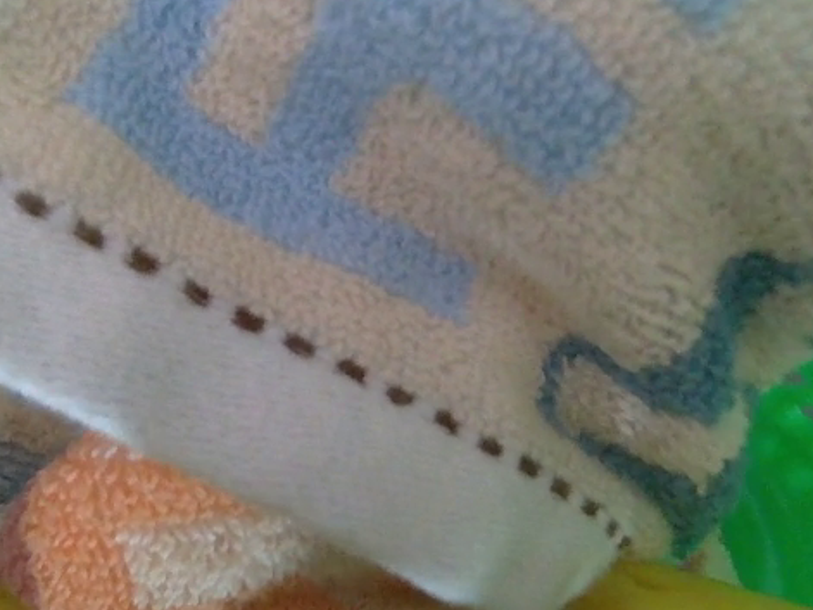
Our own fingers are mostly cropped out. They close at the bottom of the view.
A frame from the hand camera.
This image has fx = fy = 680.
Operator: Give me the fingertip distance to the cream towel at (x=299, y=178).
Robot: I'd put it at 6.0cm.
